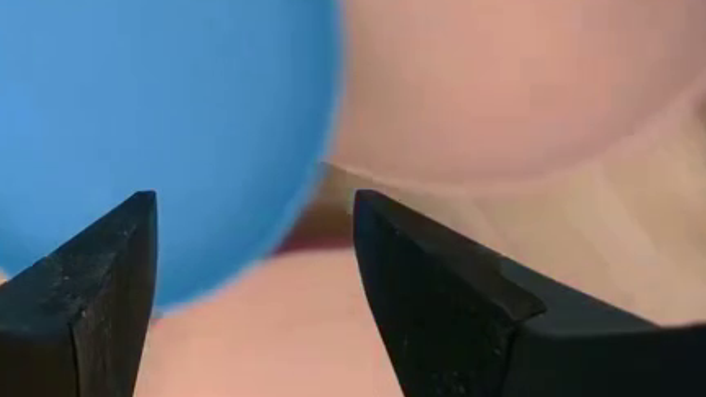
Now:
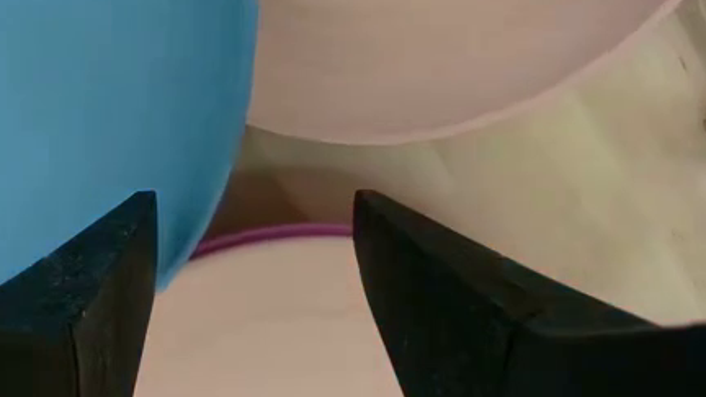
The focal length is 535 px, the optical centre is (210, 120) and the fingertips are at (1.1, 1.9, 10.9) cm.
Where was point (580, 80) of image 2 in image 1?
[608, 160]
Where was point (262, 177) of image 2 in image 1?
[338, 209]
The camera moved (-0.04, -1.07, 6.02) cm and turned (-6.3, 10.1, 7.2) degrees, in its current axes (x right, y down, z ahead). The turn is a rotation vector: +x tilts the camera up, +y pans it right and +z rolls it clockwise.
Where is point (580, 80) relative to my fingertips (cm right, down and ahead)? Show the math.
Same point in image 1: (608, 160)
Lens distortion: small
With the camera's turn undone = (608, 160) rotated by (6.3, -10.1, -7.2) degrees = (476, 60)
Shift in x = 476 - 580 = -104 px
Pixels from centre = 476 - 210 = 266 px
Depth = (focal length * move right - pixels from centre * move ahead) / shift = (535 * (-0.04) - 266 * 6.02) / (-104) = (-21.4 - 1601.32) / (-104) = -1622.72 / (-104) = 15.6 cm
Right of the camera = (x - centre x) * depth / focal length = (580 - 210) * 15.6 / 535 = 10.8 cm
Down from the camera = (y - centre y) * depth / focal length = (80 - 120) * 15.6 / 535 = -1.2 cm
Offset = (right, down, depth) - fingertips = (10.8, -1.2, 15.6) - (1.1, 1.9, 10.9) = (9.7, -3.1, 4.7) cm
Between the fingers? no
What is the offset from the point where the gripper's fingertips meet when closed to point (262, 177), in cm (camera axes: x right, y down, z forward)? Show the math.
Same point in image 1: (338, 209)
Lens distortion: small
With the camera's turn undone = (338, 209) rotated by (6.3, -10.1, -7.2) degrees = (247, 138)
Shift in y = 138 - 177 = -39 px
Pixels from centre = 138 - 120 = 18 px
Depth = (focal length * move down - pixels from centre * move ahead) / shift = (535 * (-1.07) - 18 * 6.02) / (-39) = (-572.45 - 108.36) / (-39) = -680.81 / (-39) = 17.5 cm
Right of the camera = (x - centre x) * depth / focal length = (262 - 210) * 17.5 / 535 = 1.7 cm
Down from the camera = (y - centre y) * depth / focal length = (177 - 120) * 17.5 / 535 = 1.9 cm
Offset = (right, down, depth) - fingertips = (1.7, 1.9, 17.5) - (1.1, 1.9, 10.9) = (0.6, 0.0, 6.6) cm
Between the fingers? no
